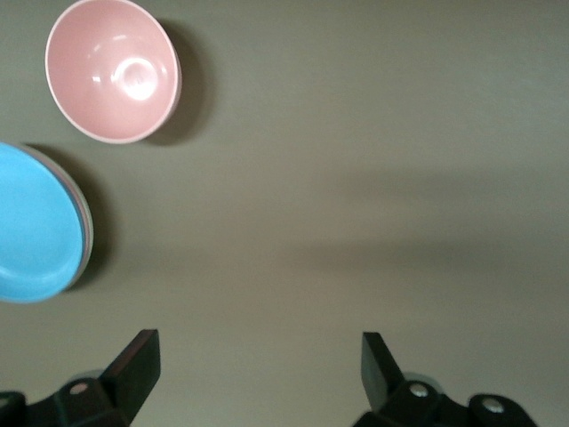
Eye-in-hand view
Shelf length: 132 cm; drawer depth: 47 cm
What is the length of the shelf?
132 cm
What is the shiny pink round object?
It is a bowl.
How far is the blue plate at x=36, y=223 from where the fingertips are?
roughly 40.0 centimetres
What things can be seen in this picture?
A pink bowl, a blue round dish, a plain greyish surface and two black gripper fingers.
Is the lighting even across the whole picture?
No, the surface is brighter in some areas and has darker shadows in others.
